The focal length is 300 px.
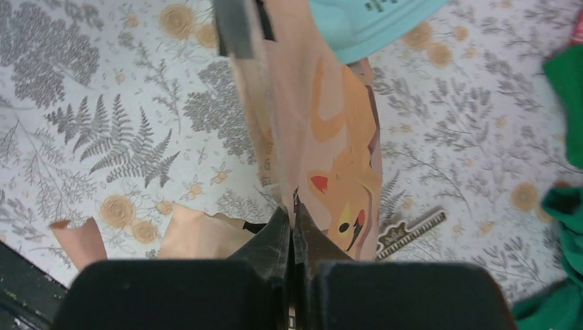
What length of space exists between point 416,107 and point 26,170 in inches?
18.82

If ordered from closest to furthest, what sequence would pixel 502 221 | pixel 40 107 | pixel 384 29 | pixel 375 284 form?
pixel 375 284 → pixel 384 29 → pixel 40 107 → pixel 502 221

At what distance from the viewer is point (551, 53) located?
38.3 cm

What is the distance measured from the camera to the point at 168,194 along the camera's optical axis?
14.22 inches

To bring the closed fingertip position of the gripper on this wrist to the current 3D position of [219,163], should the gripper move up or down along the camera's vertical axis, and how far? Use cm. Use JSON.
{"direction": "up", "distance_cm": 2.4}

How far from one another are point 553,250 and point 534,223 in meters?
0.050

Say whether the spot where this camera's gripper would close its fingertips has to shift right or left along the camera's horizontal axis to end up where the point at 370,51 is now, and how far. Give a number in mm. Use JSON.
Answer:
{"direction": "right", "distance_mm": 71}

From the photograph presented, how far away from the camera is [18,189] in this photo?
13.67 inches

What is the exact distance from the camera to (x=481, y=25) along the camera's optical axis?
1.222ft

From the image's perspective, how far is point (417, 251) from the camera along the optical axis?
1.287 ft

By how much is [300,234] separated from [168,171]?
306 millimetres

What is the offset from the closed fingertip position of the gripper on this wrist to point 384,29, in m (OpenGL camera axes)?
(0.082, 0.142, -0.116)

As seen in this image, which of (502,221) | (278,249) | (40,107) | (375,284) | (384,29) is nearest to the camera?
(375,284)

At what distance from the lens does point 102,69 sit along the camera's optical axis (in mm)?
343

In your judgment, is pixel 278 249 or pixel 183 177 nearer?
pixel 278 249

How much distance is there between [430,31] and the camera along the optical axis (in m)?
0.368

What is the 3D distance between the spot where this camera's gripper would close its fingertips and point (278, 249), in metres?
0.066

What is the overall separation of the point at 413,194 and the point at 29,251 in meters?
0.480

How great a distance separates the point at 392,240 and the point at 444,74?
0.724 feet

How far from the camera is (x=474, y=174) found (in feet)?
1.276

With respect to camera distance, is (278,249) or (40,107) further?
(40,107)

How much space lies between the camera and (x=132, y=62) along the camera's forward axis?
1.130ft

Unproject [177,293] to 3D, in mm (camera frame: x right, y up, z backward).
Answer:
(-12, -13, -31)

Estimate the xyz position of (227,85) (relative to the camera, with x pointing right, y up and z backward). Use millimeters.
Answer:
(-80, 99, -355)

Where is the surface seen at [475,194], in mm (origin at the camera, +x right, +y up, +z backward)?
(240, -35, -391)

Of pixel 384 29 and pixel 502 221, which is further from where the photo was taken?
pixel 502 221

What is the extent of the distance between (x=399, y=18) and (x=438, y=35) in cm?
14.0
